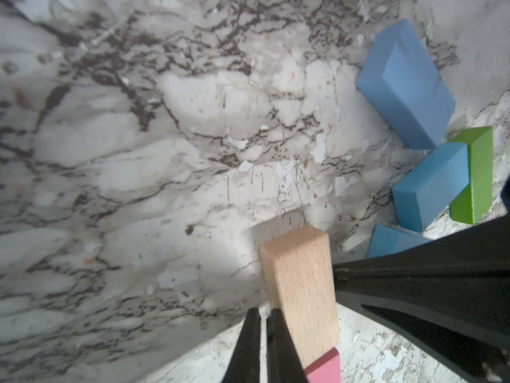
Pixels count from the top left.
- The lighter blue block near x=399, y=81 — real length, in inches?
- 2.5 in.
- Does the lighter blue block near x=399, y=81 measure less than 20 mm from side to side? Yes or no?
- No.
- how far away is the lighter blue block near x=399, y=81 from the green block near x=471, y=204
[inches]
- 4.5 in.
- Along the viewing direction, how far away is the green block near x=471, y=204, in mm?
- 153 mm.
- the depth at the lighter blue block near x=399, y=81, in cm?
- 10.0 cm.
